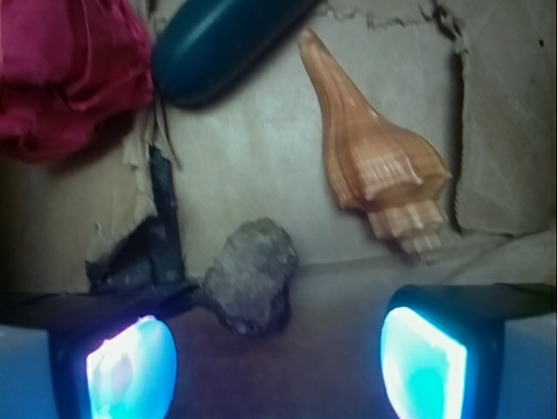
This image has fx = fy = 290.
1. Work out how far the point at (370, 37) is from the camera's viewpoint. Report lengths in millimeters. Roughly is fine.
Approximately 101 millimetres
2. Work out how far the point at (149, 246) is from the camera's viewpoint. Report lengths in millimeters. Roughly is fine.
Approximately 99 millimetres
3. Work out how far the point at (387, 50) is from the camera's viewpoint. Report lengths in millimeters. Roughly is fine.
Approximately 101 millimetres
4. Work out how far the point at (245, 344) is from the camera's viewpoint. Report lengths in millimeters. Roughly is fine.
Approximately 101 millimetres
